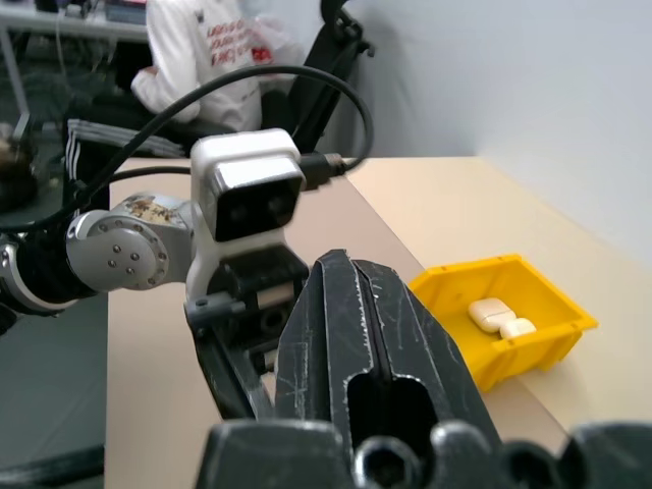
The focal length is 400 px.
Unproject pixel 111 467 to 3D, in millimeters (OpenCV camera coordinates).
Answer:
(-156, 166, 297)

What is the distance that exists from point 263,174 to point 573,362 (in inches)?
17.62

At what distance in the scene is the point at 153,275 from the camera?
278 mm

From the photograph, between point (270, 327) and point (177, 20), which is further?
point (177, 20)

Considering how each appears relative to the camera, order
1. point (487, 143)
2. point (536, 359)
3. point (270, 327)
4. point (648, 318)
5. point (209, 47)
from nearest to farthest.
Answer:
point (270, 327)
point (536, 359)
point (648, 318)
point (487, 143)
point (209, 47)

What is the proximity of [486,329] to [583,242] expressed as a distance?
0.37 m

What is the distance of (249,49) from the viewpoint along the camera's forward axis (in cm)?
126.3

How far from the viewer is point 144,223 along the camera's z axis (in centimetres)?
26.5

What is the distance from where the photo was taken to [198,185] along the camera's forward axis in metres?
0.18

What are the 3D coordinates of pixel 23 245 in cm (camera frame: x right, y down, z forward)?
(-21.0, 0.0, 28.2)

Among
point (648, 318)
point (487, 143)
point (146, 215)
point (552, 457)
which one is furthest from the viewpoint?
point (487, 143)

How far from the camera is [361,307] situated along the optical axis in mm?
70

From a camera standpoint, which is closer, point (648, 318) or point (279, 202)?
point (279, 202)

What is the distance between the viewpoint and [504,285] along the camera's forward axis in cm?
48.6

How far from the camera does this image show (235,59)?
1196 millimetres

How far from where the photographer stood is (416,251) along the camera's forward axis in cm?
58.7

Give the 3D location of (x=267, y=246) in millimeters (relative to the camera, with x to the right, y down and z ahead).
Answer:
(-28, 1, 217)

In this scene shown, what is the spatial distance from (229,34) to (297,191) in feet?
3.75

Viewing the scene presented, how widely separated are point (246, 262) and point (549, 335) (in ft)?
1.08

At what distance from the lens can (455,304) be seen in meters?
0.47

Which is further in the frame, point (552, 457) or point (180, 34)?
point (180, 34)

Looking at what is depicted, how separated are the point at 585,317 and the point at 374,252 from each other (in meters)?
0.26

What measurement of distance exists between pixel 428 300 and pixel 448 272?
38mm
